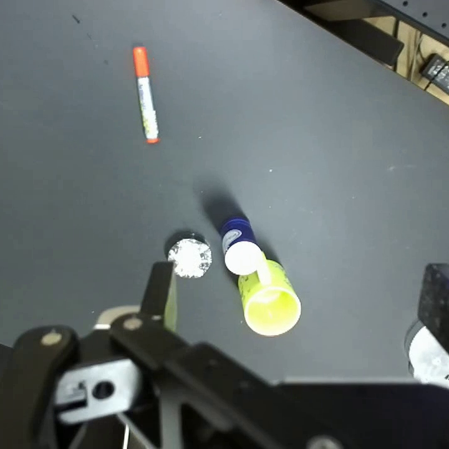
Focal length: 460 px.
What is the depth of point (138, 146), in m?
0.684
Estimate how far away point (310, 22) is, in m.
0.632
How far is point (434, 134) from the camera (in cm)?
70.8
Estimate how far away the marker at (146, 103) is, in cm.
62.8
